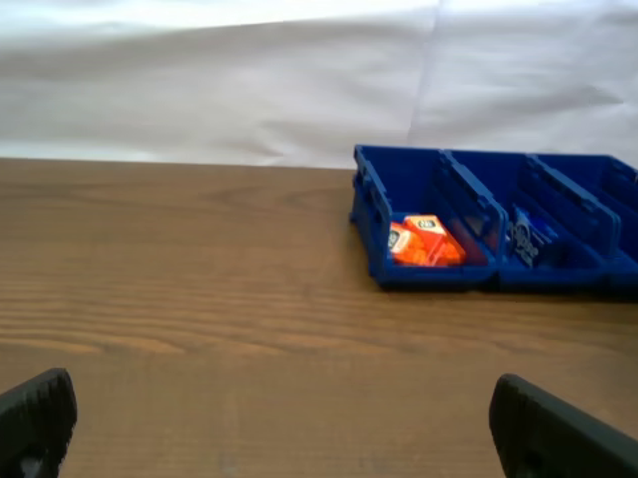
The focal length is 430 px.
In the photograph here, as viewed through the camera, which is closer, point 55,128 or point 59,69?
point 59,69

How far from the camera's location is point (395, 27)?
518mm

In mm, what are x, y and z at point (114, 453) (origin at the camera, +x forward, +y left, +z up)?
(235, 117, -124)

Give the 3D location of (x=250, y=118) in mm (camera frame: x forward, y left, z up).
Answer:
(554, 90, 156)

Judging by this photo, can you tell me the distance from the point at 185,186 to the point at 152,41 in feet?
0.573

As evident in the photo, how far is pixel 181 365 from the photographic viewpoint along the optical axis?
293 mm

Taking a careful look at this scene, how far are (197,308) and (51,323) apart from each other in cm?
11.1

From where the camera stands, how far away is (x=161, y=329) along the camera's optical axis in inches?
12.56

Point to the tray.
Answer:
[523, 259]

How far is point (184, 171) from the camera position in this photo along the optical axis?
1.809 ft

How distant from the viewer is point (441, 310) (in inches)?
14.94

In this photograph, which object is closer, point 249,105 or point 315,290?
point 315,290

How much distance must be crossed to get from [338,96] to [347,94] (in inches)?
0.46

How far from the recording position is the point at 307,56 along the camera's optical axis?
1.713 feet

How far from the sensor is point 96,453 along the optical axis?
23.4 cm

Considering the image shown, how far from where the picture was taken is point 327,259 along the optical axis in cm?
42.3

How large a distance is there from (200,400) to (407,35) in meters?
0.465

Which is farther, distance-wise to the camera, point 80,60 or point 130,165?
point 130,165
